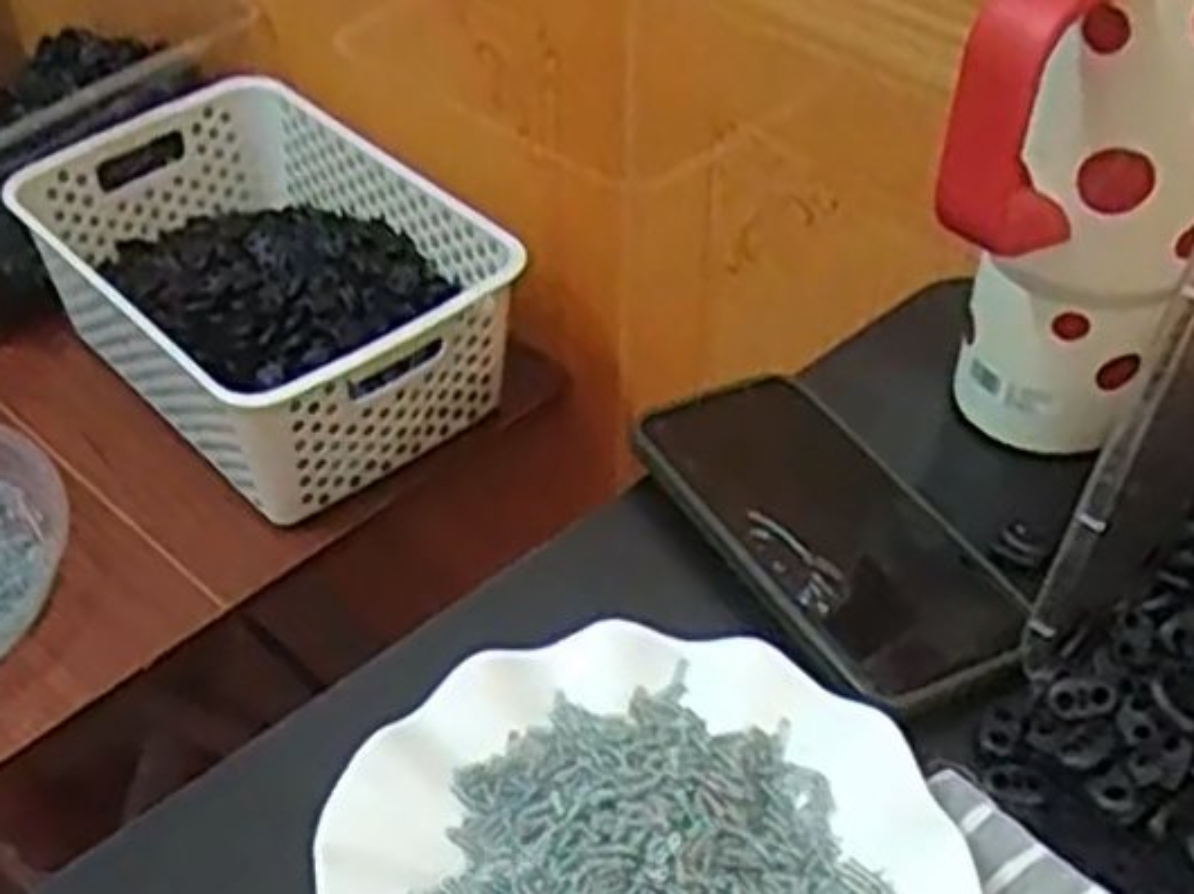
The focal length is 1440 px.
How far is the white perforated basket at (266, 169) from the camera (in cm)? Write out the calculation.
Opposite edges: (130, 119), (450, 441)
Actual span ≈ 29.0 cm
Span in the image = √((450 - 130)² + (441 - 119)²) = 454 px
Depth = focal length × actual span / span in the image = 1440 × 29.0 / 454 = 92.0 cm
